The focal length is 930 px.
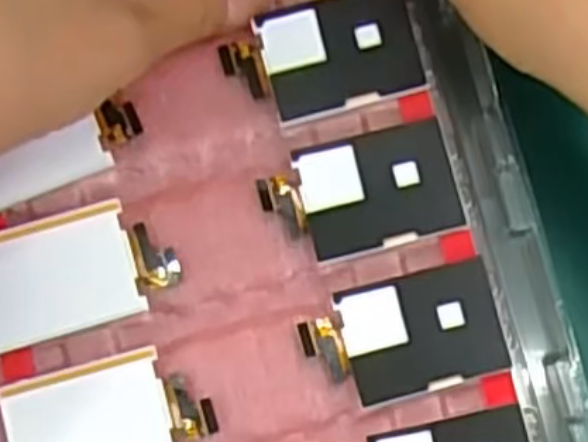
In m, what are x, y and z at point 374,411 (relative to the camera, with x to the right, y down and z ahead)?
(0.024, 0.056, 0.273)

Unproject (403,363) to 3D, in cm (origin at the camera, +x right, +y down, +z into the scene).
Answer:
(3.2, 4.2, 27.0)

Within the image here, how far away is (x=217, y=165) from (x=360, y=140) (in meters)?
0.044

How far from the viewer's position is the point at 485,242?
29.0 centimetres

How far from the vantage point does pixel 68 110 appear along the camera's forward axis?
24.4cm

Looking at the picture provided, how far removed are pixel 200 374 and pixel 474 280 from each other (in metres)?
0.085

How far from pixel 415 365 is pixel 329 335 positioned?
27 millimetres

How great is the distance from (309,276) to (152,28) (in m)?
0.083

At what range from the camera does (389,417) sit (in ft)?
0.895

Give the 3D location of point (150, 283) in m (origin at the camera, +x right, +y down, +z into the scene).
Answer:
(-0.042, 0.018, 0.279)

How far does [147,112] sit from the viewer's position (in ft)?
0.948

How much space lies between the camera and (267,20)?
0.947 ft

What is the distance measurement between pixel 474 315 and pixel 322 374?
0.048 m

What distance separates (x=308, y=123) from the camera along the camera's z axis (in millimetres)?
288

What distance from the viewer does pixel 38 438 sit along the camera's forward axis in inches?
10.81

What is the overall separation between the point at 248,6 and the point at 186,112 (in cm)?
3.7

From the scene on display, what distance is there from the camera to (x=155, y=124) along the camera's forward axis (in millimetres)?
289

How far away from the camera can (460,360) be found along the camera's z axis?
0.883 ft
